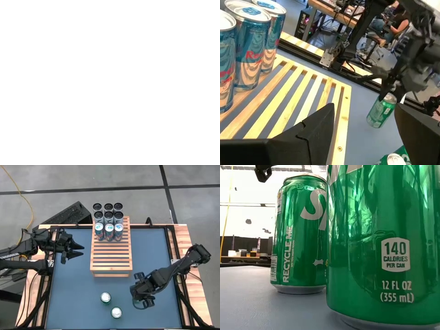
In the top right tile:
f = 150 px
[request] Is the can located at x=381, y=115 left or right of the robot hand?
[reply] Right
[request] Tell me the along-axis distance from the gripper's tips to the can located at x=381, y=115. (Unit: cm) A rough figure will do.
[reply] Around 32 centimetres
